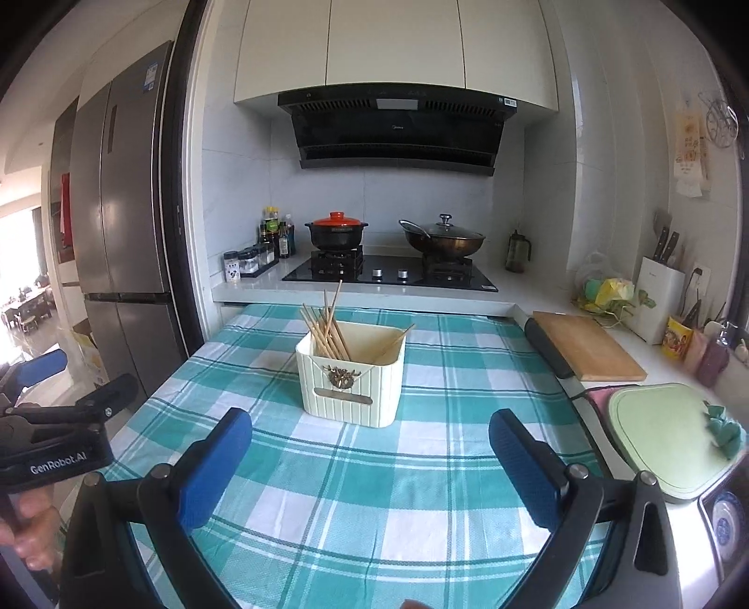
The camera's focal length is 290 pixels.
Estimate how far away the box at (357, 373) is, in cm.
44.9
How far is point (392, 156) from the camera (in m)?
1.105
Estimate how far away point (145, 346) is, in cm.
101.6
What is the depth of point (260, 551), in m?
0.244
